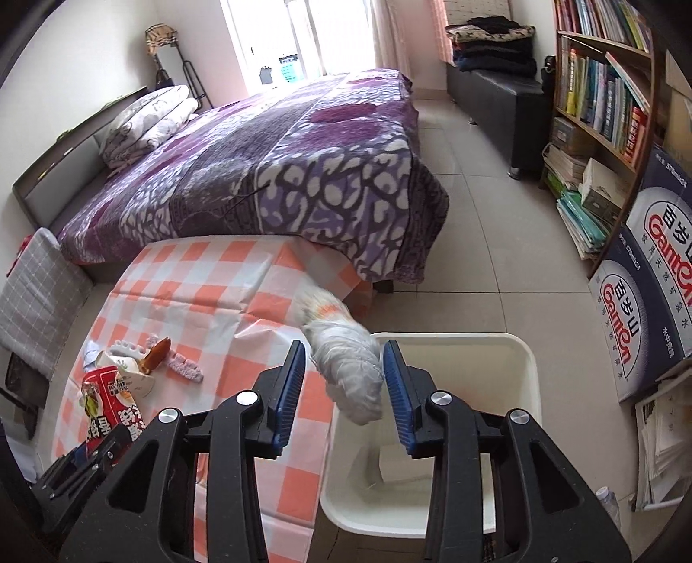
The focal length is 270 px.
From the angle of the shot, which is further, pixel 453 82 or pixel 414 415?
pixel 453 82

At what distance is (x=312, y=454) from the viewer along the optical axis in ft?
0.738

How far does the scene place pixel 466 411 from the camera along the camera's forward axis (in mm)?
67

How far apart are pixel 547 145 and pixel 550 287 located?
563mm

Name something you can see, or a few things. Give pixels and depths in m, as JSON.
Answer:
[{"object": "white bin", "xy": [530, 373], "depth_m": 0.232}]

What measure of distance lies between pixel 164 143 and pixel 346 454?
178.8 centimetres

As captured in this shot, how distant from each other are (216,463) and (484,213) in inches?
36.57

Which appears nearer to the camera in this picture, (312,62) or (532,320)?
(532,320)

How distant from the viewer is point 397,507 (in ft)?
0.892

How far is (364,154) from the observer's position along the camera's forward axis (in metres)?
0.413

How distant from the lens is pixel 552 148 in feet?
2.127

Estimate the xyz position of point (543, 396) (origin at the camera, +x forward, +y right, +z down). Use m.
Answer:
(0.414, 0.418, 0.241)

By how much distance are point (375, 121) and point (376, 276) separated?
0.346m

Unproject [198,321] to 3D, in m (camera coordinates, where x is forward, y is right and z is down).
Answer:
(0.356, -0.223, 0.058)

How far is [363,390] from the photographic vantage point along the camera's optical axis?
3.60 inches

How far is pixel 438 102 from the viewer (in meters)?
1.730

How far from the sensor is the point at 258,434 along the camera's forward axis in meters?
0.064

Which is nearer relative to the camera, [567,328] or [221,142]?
[567,328]
